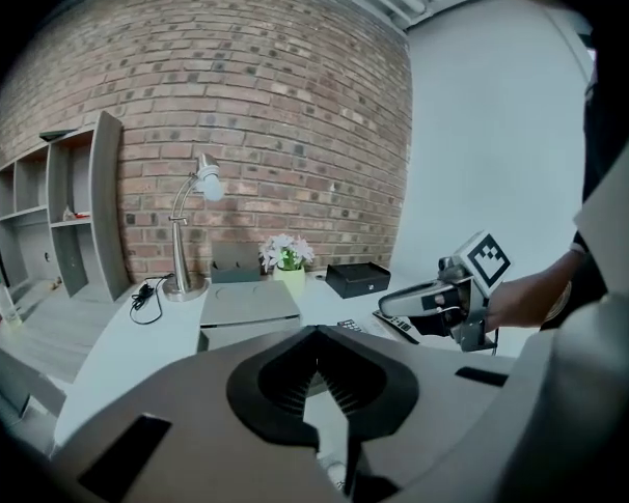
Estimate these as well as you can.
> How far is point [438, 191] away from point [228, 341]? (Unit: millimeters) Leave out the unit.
1092
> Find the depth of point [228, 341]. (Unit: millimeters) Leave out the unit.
299
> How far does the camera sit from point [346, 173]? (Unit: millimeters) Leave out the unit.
669
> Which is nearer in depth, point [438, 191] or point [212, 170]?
point [212, 170]
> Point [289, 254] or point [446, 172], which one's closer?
point [289, 254]
